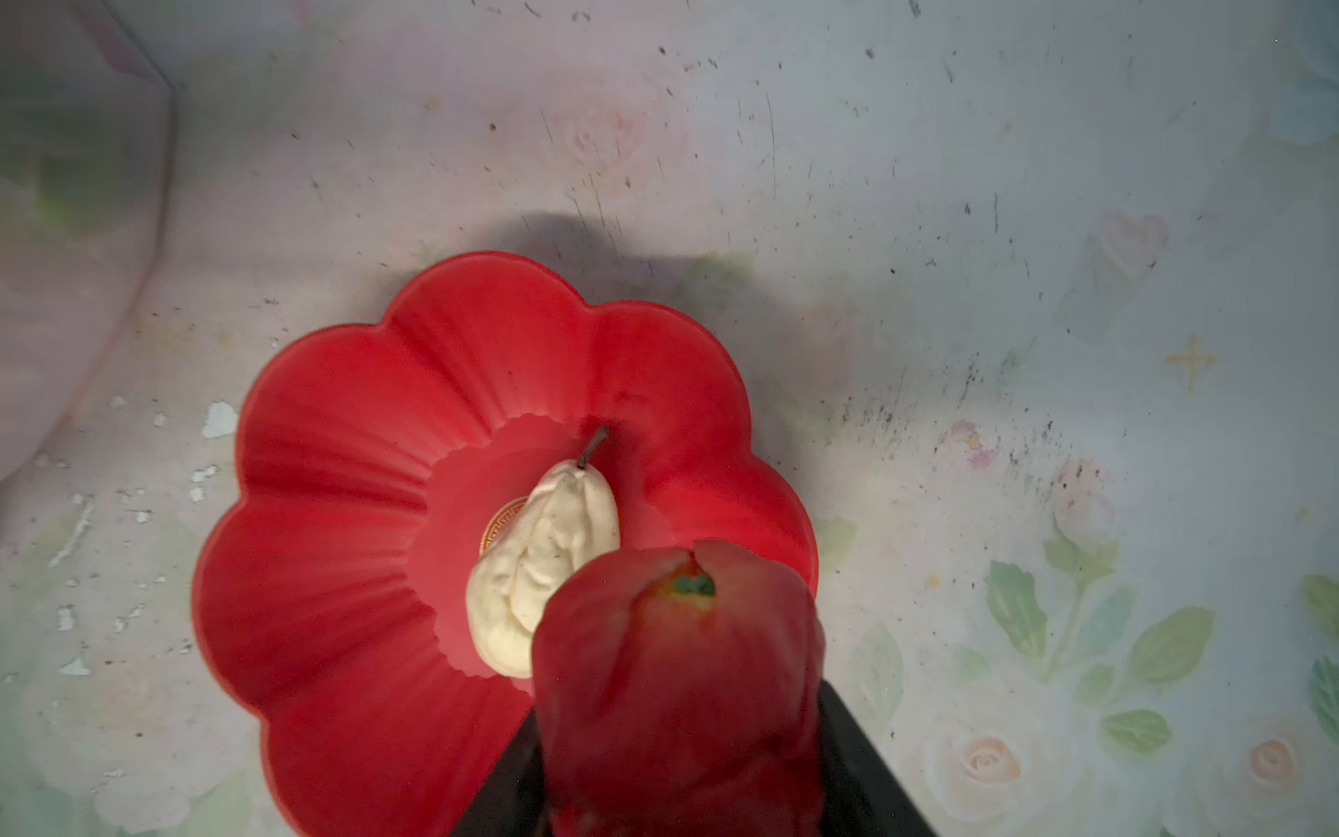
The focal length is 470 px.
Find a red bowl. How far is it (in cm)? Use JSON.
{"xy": [411, 420], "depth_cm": 22.7}
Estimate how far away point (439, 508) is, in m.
0.24
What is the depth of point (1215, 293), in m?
0.25
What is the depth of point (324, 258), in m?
0.24
